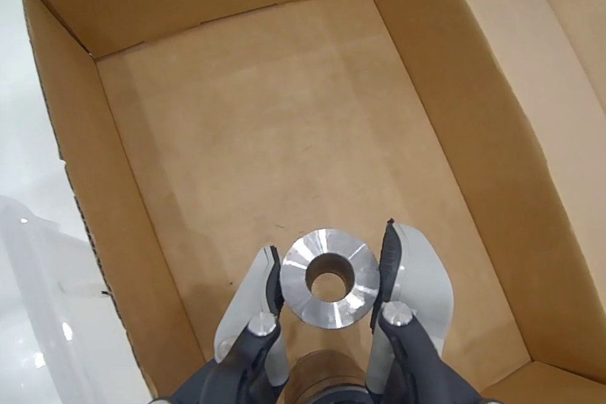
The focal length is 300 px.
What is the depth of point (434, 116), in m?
0.208
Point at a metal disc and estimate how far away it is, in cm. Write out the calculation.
Position in the image: (324, 250)
Endpoints: (310, 324), (347, 233)
Apparent size = √((347 − 310)² + (324 − 233)²) = 98 px
Real size ≈ 3.7 cm
Distance from the camera = focal length × real size / apparent size = 300 × 3.7 / 98 = 11.3 cm
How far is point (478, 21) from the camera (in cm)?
15.3
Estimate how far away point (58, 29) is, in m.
0.148
